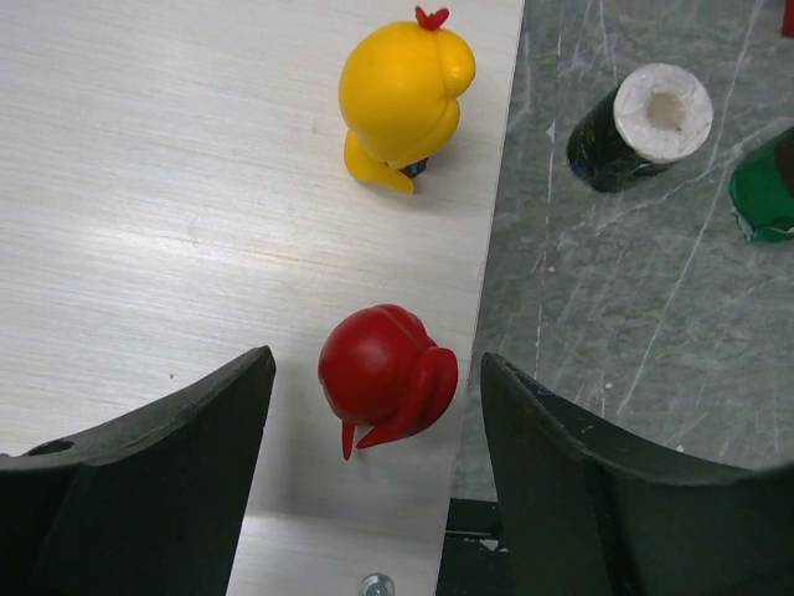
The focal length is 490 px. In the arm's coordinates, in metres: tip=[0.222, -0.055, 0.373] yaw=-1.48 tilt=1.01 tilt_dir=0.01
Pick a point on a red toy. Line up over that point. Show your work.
Red toy: pixel (390, 381)
Where the gripper would land: (376, 358)
Gap right in the picture ~ 0.001 m
Gap up in the picture ~ -0.005 m
Picture right, in the arm's axes = (cos(yaw), sin(yaw)) = (cos(-1.48), sin(-1.48)) = (0.091, -0.996)
Picture up, in the arm's axes = (-sin(yaw), cos(yaw)) = (0.996, 0.091)
Move = gap right * picture right + gap up * picture up = 0.001 * (0.091, -0.996) + (-0.005) * (0.996, 0.091) = (-0.005, -0.001) m
Goal = tip + move = (0.222, -0.055) + (-0.005, -0.001) = (0.217, -0.056) m
Length of the move = sqrt((-0.005)**2 + (-0.001)**2) = 0.005 m
Lined up already (within 0.02 m)? 0.005 < 0.02, so yes
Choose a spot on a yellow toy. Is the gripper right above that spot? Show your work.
Yellow toy: pixel (403, 80)
Where the gripper would land: (376, 358)
Gap right in the picture ~ 0.003 m
Gap up in the picture ~ 0.072 m
Picture right, in the arm's axes = (cos(yaw), sin(yaw)) = (cos(-1.48), sin(-1.48)) = (0.091, -0.996)
Picture up, in the arm's axes = (-sin(yaw), cos(yaw)) = (0.996, 0.091)
Move = gap right * picture right + gap up * picture up = 0.003 * (0.091, -0.996) + 0.072 * (0.996, 0.091) = (0.072, 0.004) m
Goal = tip + move = (0.222, -0.055) + (0.072, 0.004) = (0.294, -0.051) m
Length of the move = sqrt(0.072**2 + 0.004**2) = 0.072 m
Lined up (within 0.02 m)? 0.072 >= 0.02, so no
